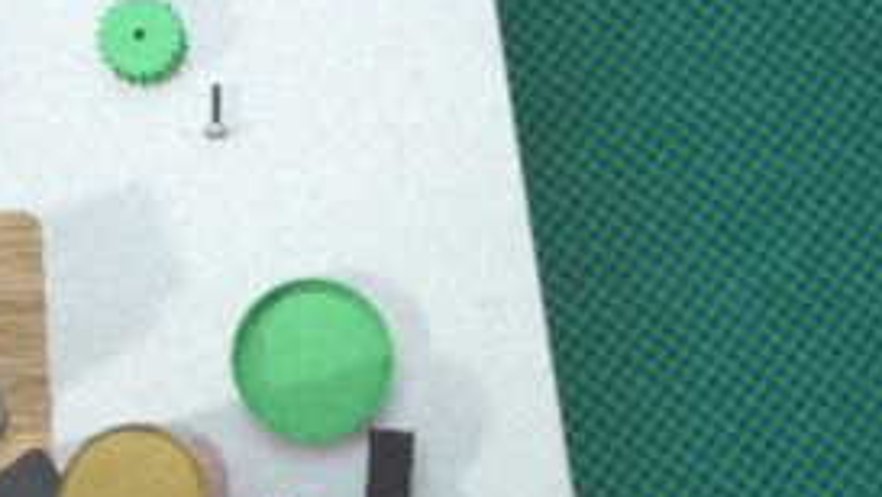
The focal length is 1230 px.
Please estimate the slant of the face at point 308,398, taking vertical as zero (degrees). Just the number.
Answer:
90
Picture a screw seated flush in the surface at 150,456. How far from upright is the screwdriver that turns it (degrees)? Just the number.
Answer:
1
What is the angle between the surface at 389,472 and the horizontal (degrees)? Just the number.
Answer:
0
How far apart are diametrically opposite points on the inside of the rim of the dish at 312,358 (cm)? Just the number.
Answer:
9
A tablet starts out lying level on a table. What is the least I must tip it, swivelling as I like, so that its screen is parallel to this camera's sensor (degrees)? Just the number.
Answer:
9
